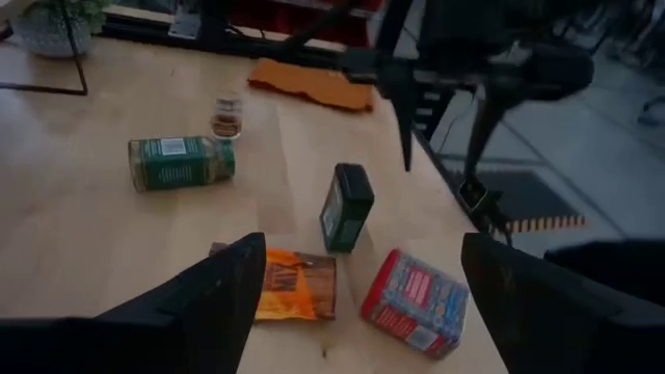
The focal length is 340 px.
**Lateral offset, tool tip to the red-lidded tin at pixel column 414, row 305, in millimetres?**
Right 57 mm.

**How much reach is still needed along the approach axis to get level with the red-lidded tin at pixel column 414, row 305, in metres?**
Approx. 0.14 m.

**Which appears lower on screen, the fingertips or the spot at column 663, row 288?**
The spot at column 663, row 288.

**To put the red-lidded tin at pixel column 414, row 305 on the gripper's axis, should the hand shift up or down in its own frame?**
Down.

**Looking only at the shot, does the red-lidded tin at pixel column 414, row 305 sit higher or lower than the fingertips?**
Lower.

